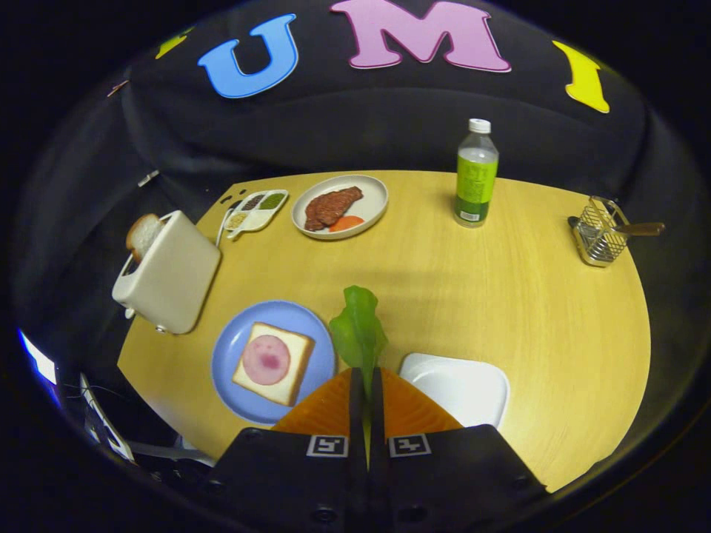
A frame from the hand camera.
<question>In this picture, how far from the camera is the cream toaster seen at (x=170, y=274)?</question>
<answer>0.325 metres</answer>
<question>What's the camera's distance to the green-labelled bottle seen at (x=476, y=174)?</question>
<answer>0.288 metres</answer>
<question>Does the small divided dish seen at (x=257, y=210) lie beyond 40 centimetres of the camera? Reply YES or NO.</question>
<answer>YES</answer>
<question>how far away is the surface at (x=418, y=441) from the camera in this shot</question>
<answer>0.058 metres</answer>
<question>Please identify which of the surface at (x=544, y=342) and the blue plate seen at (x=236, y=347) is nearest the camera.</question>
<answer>the surface at (x=544, y=342)</answer>
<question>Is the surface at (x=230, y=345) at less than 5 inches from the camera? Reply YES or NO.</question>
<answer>NO</answer>
